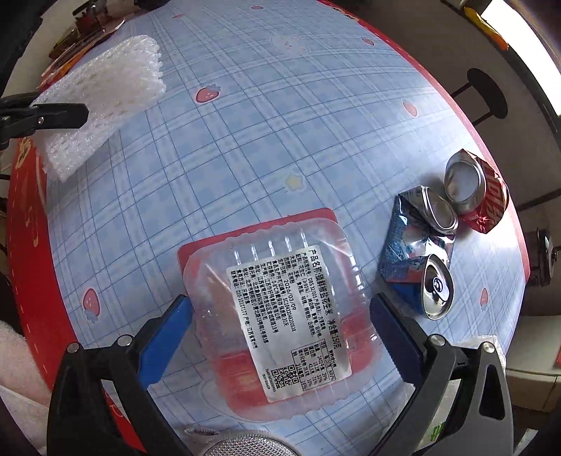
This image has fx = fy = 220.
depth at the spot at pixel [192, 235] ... 15.3 cm
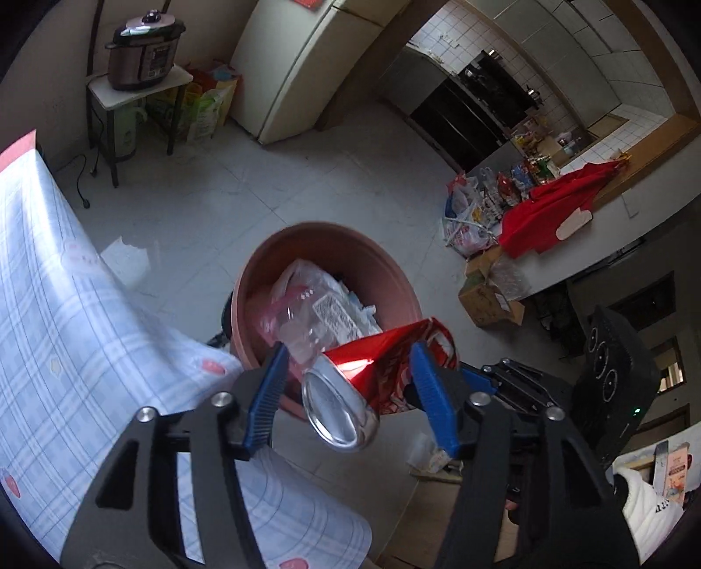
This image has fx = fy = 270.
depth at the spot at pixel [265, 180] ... 121.8 cm
